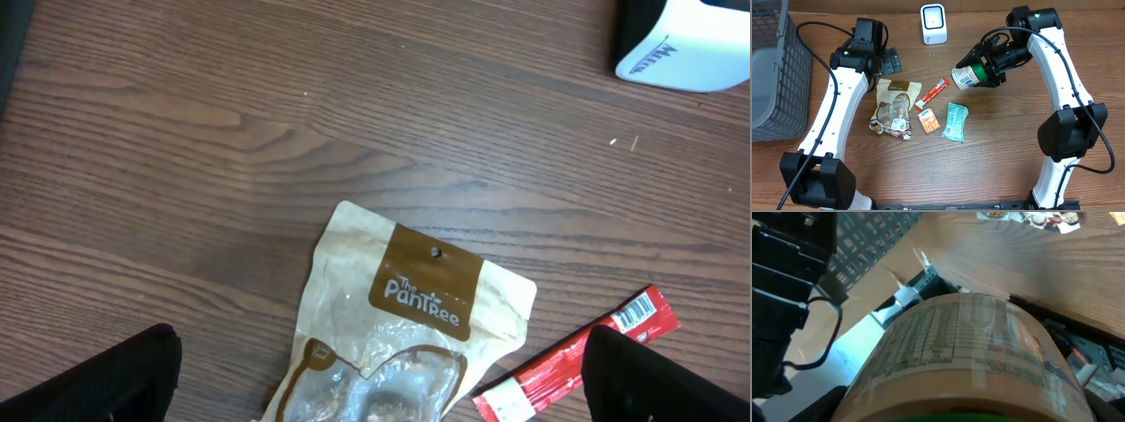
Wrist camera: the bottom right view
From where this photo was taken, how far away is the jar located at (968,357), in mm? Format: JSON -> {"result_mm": 75}
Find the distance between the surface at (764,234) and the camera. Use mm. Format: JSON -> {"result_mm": 232}
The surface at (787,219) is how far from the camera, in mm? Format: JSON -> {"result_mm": 224}
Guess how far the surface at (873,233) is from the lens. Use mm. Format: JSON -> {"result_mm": 572}
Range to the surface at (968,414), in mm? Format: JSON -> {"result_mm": 61}
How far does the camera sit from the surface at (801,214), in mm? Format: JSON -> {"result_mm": 230}
